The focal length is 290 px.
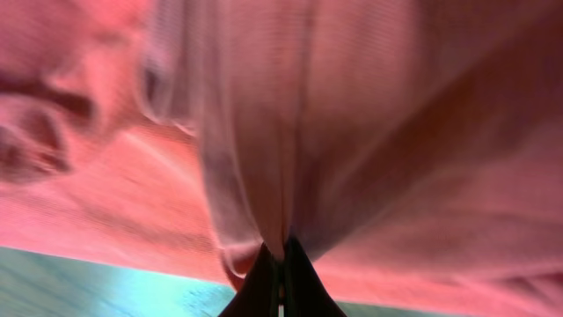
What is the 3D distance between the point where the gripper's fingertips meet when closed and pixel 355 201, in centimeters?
3.3

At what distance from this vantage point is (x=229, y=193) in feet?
0.336

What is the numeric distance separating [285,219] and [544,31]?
9.4cm

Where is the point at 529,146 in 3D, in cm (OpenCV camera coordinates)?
(7.8, -0.3, 8.8)

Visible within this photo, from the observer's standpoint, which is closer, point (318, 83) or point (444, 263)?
point (318, 83)

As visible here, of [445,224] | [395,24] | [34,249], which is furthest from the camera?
[34,249]

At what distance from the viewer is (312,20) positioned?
0.080m

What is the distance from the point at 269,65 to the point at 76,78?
0.199 ft

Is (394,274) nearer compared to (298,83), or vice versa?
(298,83)

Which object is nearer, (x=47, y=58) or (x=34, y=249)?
(x=47, y=58)

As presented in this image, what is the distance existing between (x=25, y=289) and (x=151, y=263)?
0.073 m

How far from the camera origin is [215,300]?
133 mm

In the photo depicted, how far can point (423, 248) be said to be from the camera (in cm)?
10.5

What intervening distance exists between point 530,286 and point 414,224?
0.052 meters

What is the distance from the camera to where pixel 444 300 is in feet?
0.381

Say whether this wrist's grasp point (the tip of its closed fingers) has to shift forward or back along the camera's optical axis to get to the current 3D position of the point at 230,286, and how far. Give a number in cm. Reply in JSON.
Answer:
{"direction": "forward", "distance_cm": 3.2}

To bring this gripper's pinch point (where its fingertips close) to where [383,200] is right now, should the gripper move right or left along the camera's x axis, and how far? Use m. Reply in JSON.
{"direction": "right", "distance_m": 0.036}

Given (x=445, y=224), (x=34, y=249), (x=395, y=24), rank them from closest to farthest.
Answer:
(x=395, y=24) < (x=445, y=224) < (x=34, y=249)

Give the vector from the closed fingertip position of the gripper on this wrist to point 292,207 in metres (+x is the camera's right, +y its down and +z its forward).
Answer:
(0.005, -0.017, 0.007)

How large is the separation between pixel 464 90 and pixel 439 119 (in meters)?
0.011

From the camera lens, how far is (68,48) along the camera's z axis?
8.8cm

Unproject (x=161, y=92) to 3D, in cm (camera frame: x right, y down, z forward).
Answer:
(-3.6, -2.0, 8.8)

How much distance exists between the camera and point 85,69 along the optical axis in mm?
87

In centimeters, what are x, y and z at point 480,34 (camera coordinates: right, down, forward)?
(5.7, -3.4, 7.9)

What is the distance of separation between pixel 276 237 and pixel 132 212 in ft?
0.191

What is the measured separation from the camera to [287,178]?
0.322 ft

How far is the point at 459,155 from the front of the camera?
9.1 centimetres
